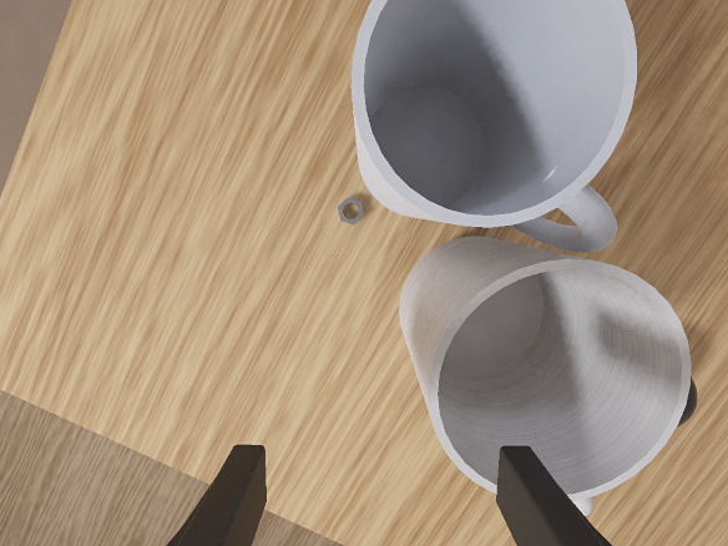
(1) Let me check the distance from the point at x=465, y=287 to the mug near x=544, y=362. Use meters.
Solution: approx 0.101 m
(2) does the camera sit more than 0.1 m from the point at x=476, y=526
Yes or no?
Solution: yes
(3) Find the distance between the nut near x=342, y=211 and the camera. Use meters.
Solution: 0.198 m or so.
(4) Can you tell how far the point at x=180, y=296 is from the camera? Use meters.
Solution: 0.212 m or so.
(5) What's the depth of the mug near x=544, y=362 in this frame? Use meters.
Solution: Looks like 0.194 m.
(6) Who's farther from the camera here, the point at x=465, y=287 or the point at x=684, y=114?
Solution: Probably the point at x=684, y=114.
